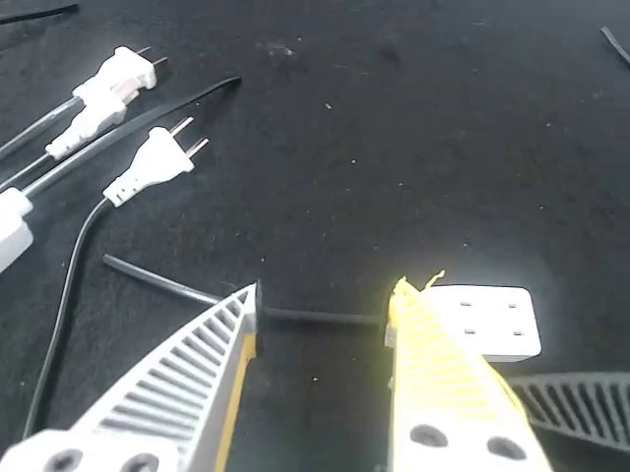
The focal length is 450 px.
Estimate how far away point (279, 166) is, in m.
0.242
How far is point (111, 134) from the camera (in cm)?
22.3
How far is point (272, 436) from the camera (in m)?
0.172
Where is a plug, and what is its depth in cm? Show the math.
Location: (160, 159)
Opposite edges: (143, 143), (163, 181)
Size in pixels = √((163 − 143)² + (181 − 143)²) = 43 px
True size ≈ 2.0 cm
Distance from the camera = focal length × true size ÷ size in pixels = 450 × 2.0 ÷ 43 = 20.9 cm
